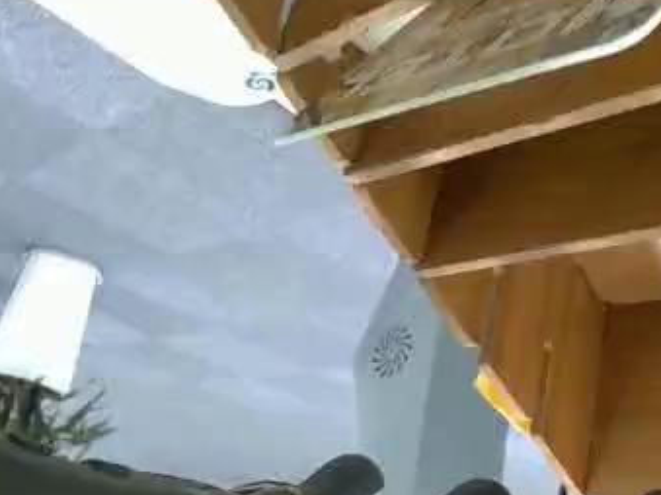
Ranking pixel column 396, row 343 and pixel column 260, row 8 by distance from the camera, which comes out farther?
pixel column 396, row 343
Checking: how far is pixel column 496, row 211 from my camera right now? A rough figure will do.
163 mm
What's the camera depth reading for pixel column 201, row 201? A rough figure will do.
2342 mm
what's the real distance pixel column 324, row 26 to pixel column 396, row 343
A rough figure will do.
1289 mm
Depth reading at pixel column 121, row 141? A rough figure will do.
2163 mm
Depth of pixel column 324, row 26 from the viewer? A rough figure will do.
144 mm
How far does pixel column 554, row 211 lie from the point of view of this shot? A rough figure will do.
152 mm
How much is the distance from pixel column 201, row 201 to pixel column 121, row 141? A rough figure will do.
277 mm
